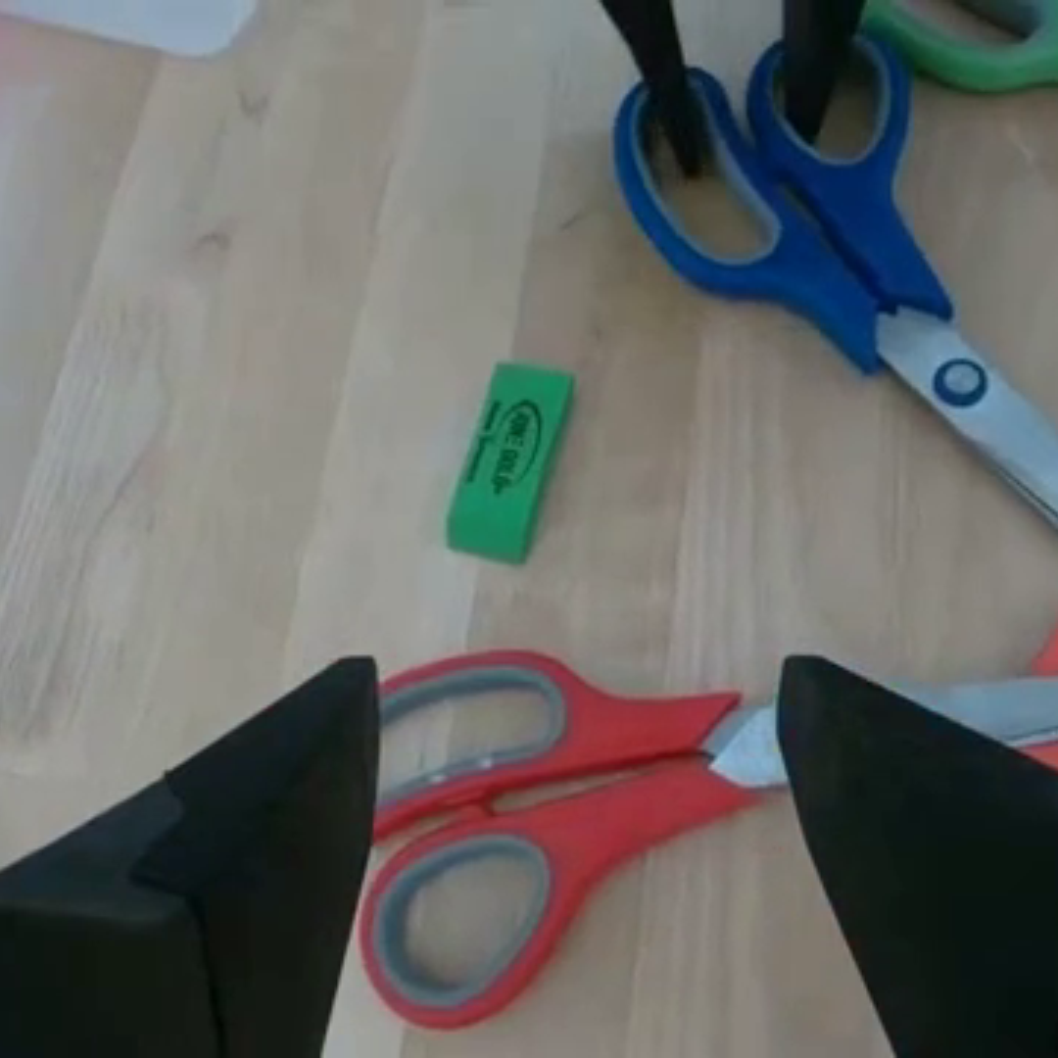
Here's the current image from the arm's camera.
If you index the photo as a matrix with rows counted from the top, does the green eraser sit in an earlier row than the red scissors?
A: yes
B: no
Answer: A
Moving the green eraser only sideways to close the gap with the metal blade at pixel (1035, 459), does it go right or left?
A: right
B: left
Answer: A
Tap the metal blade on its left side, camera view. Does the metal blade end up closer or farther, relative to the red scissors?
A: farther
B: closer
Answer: A
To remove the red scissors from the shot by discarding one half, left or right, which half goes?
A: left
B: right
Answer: B
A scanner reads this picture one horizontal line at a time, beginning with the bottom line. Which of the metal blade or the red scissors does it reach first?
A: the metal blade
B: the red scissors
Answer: B
